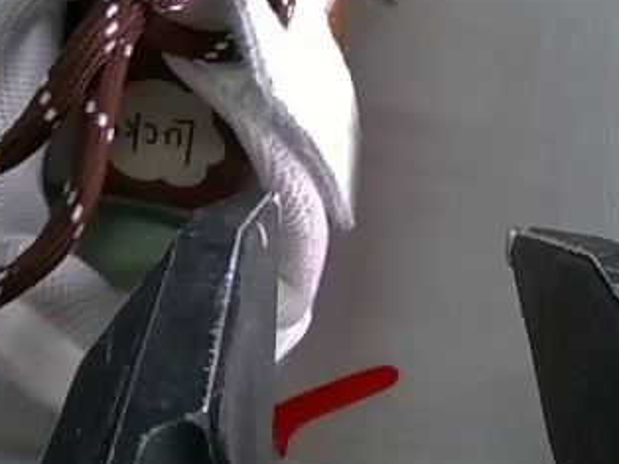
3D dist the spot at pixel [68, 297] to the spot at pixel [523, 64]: 0.12 metres.
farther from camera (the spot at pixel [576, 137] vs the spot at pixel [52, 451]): The spot at pixel [576, 137].
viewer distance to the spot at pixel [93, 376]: 0.07 metres.
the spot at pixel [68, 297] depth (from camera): 0.12 metres.
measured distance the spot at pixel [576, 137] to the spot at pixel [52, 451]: 0.15 metres.
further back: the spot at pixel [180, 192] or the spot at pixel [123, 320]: The spot at pixel [180, 192].
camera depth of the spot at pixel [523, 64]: 0.18 metres.
